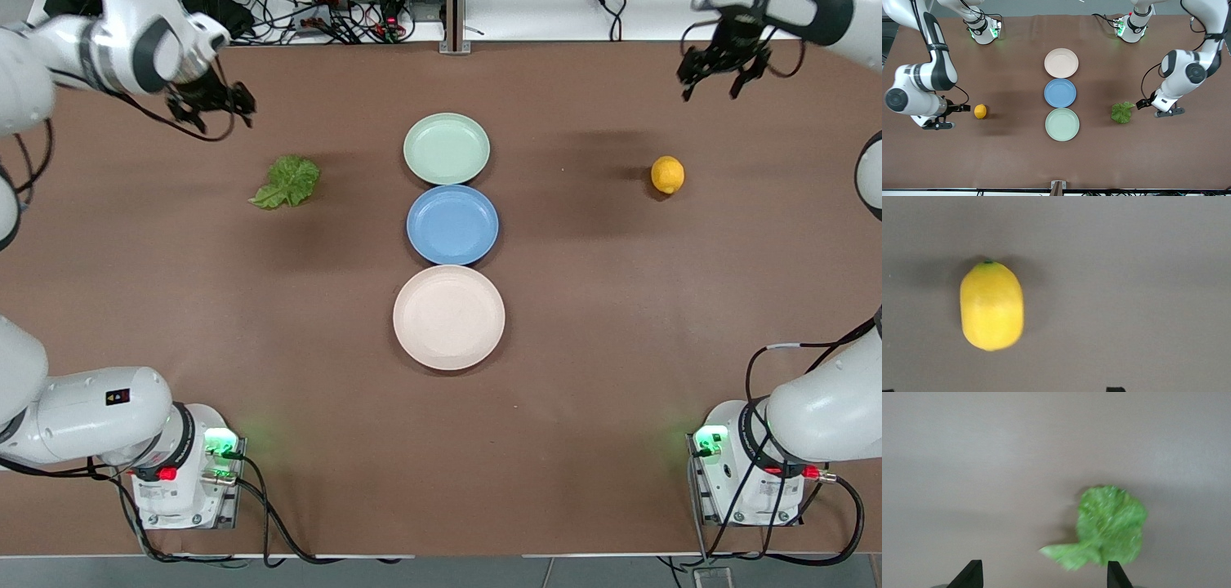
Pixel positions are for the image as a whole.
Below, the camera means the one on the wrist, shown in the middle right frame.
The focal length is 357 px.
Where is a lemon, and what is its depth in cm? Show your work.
Position in the image: (991, 304)
Edge pixels: (987, 259), (996, 350)
Span in pixels = √((996 - 987)² + (350 - 259)²) = 91 px
Physical span ≈ 8.6 cm
Distance from the camera = focal length × physical span / span in pixels = 357 × 8.6 / 91 = 33.7 cm
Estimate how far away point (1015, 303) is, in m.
0.322
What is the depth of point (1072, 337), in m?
0.390
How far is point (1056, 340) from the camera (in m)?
0.391
